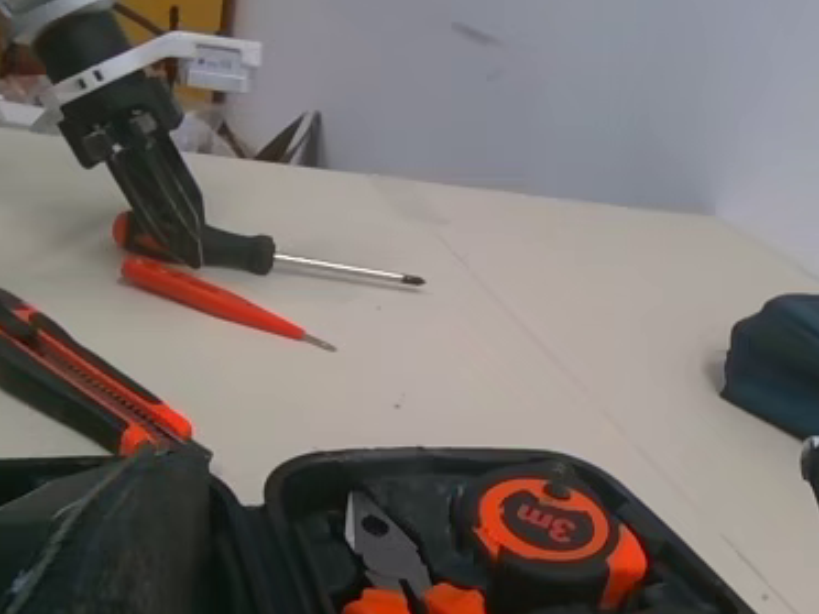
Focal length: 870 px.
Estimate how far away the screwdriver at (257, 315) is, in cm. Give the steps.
Real size ~ 11.8 cm
Opposite edges: (122, 264), (332, 344)
Size in the image = sqrt((332 - 122)**2 + (344 - 264)**2) = 225 px
Depth = focal length * real size / size in the image = 870 * 11.8 / 225 = 45.6 cm
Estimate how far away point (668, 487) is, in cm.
40.4
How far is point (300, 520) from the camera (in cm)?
28.7
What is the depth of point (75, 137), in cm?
44.3
